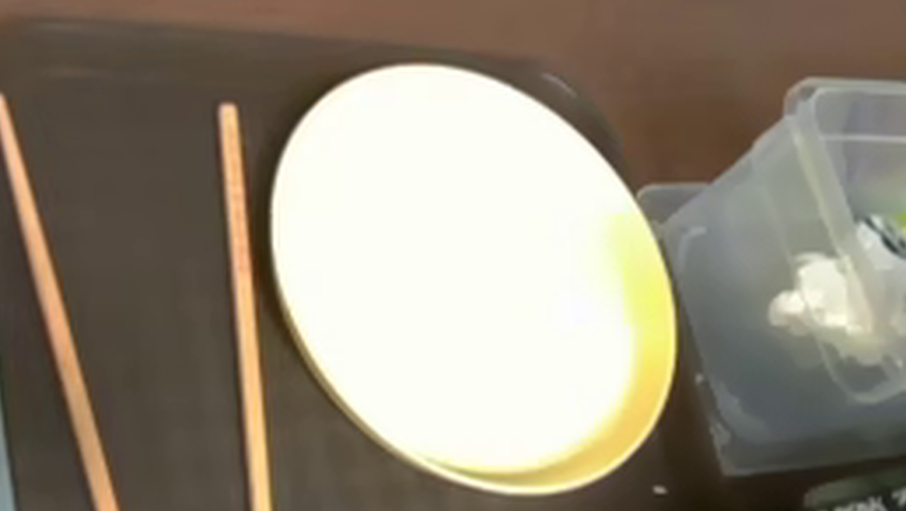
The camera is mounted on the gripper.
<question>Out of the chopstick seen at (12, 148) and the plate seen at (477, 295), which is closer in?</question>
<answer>The chopstick is nearer.</answer>
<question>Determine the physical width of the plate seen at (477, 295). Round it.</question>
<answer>Maybe 19 centimetres.</answer>
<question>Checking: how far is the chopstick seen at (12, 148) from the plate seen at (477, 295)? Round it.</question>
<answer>They're about 19 centimetres apart.</answer>
